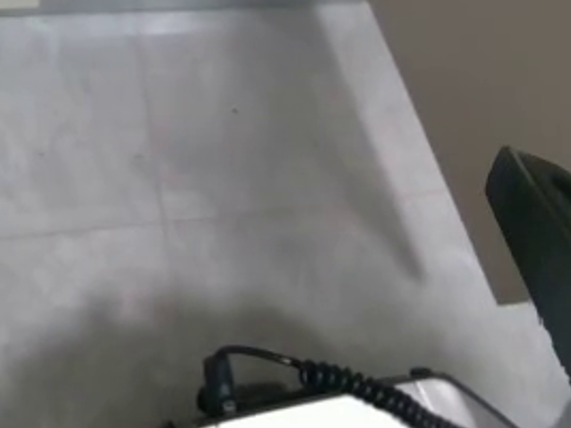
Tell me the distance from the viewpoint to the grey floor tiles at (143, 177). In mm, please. 794
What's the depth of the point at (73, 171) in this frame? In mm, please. 764
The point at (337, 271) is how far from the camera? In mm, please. 864
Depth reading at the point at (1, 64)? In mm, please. 750
